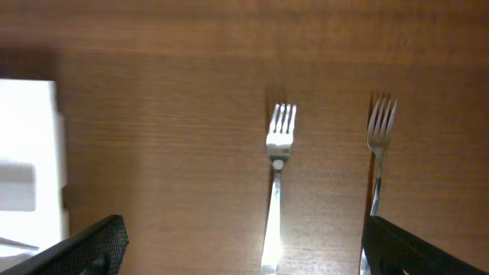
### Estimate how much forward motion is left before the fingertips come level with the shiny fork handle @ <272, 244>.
0.125 meters

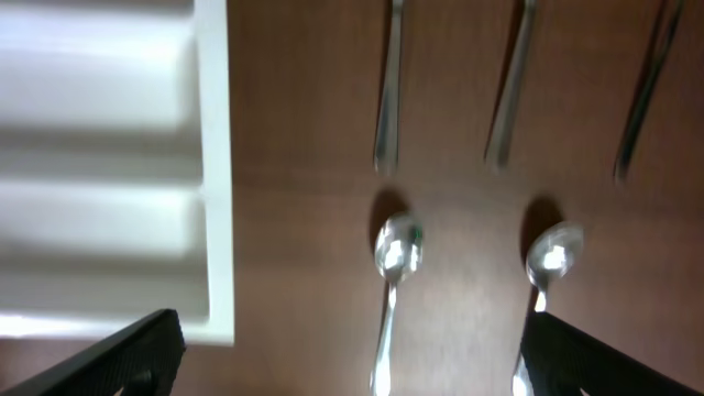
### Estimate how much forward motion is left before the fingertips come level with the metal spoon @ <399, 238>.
0.183 meters

